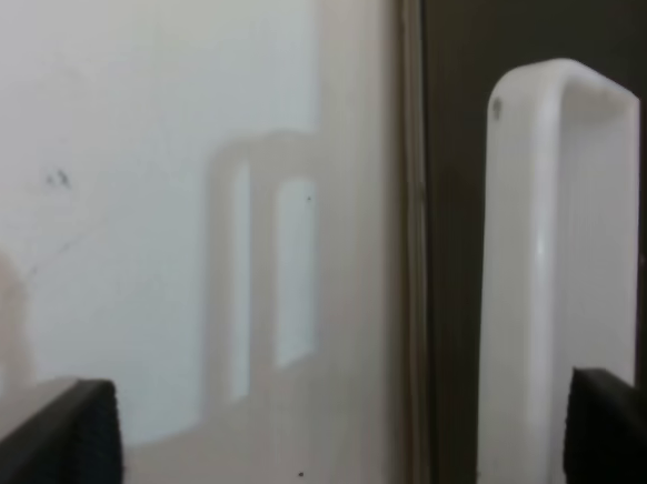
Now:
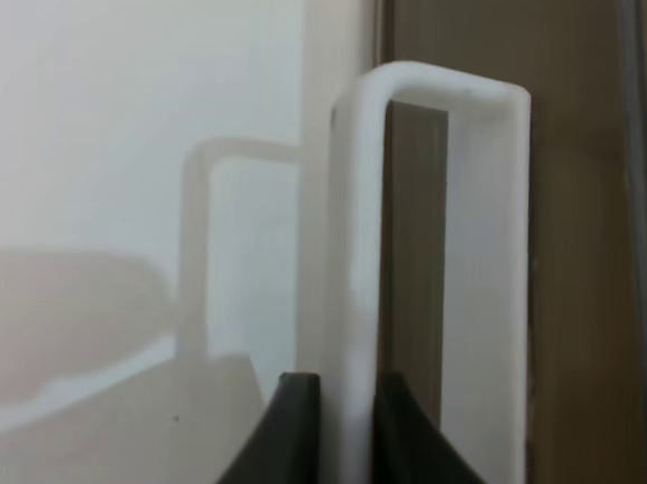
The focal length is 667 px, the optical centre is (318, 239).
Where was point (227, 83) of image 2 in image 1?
out of view
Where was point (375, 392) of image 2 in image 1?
on the gripper
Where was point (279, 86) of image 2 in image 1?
out of view
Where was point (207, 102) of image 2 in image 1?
out of view
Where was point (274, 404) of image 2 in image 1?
on the gripper
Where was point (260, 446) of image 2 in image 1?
on the gripper
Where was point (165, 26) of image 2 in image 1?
out of view
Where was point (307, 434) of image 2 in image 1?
on the gripper
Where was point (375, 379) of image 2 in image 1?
on the gripper
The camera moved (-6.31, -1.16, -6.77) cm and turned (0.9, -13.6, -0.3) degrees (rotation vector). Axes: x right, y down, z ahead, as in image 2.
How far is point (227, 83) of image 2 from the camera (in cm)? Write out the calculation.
Same point in image 1: out of view, so can't triangulate
Depth ≈ 17.7 cm
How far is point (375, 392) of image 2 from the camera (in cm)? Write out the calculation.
Same point in image 1: it moves with the camera, so can't triangulate
Depth ≈ 10.5 cm
